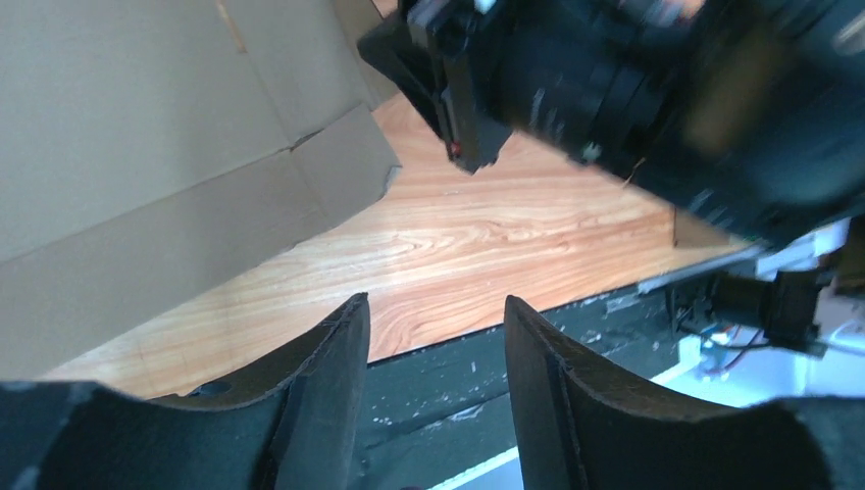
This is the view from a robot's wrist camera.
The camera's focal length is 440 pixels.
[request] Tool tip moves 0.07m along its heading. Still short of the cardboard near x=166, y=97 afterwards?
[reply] yes
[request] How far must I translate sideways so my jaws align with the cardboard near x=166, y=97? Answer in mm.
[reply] 153mm to the left
